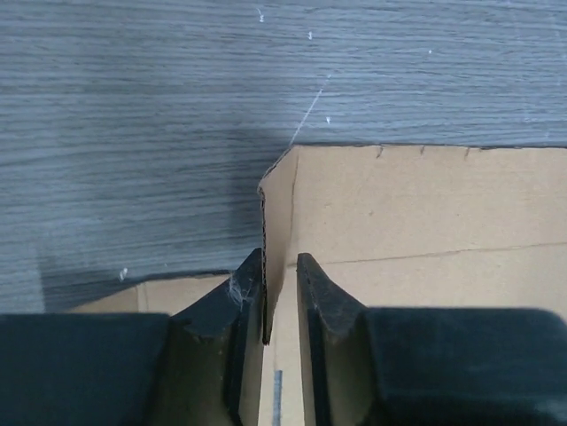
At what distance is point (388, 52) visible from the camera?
0.15 meters

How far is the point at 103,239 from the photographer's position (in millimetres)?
142

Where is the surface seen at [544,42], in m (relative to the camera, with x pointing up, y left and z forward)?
(0.085, -0.128, 0.169)

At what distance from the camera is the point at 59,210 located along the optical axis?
0.14 metres

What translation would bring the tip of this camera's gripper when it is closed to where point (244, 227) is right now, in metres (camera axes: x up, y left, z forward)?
(0.011, 0.015, 0.007)

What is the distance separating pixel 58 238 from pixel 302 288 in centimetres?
10.2

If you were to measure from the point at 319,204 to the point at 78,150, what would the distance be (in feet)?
0.33

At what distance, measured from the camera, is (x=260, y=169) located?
151 mm

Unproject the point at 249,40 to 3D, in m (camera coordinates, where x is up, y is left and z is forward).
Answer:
(0.068, 0.014, 0.134)

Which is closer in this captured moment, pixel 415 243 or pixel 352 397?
pixel 352 397

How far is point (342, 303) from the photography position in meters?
0.09

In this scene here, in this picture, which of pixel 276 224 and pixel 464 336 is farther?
pixel 276 224

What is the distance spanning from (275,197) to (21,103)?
0.317 ft

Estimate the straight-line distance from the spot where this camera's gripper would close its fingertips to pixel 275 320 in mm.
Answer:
43

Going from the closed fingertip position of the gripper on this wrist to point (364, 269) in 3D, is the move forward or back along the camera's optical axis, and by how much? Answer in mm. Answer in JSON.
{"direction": "forward", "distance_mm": 29}

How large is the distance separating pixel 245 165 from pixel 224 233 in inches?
1.26

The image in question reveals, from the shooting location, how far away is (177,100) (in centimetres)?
13.4

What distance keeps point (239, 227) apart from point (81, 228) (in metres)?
0.06

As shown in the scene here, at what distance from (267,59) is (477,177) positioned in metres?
0.12

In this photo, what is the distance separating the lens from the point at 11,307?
14.0cm

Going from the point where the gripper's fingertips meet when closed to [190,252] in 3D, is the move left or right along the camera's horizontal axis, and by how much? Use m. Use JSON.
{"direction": "left", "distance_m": 0.039}

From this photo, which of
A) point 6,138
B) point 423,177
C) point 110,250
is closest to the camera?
point 6,138

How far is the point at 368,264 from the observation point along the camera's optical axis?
17.8cm

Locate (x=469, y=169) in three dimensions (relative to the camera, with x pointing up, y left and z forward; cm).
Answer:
(2.4, -9.6, 17.9)

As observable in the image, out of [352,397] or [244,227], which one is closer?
[352,397]

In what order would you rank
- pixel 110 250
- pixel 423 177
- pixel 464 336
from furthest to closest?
pixel 423 177 > pixel 110 250 > pixel 464 336

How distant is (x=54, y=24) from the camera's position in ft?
0.38
